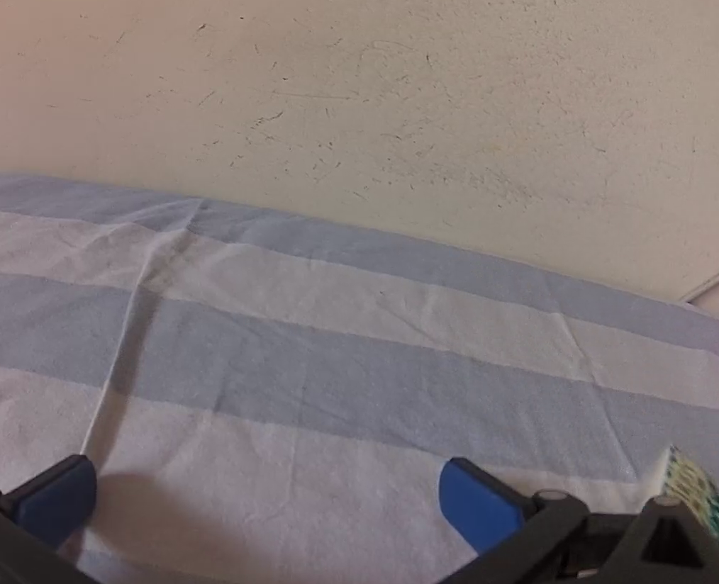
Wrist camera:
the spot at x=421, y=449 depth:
173 mm.
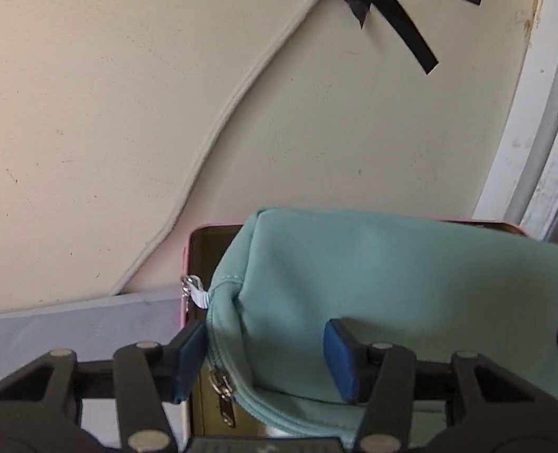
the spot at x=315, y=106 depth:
281 mm.
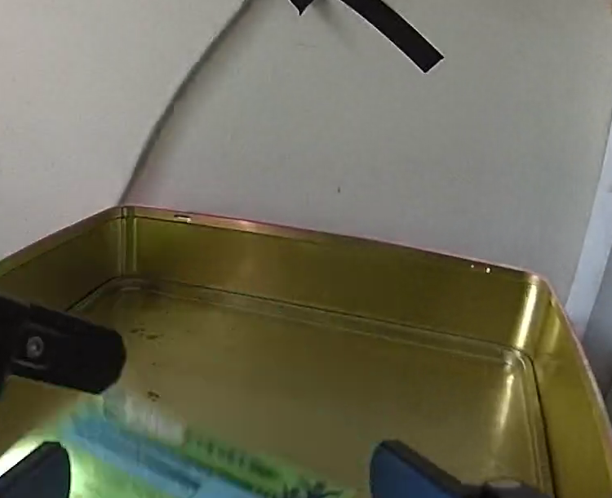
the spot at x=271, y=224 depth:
407 mm.
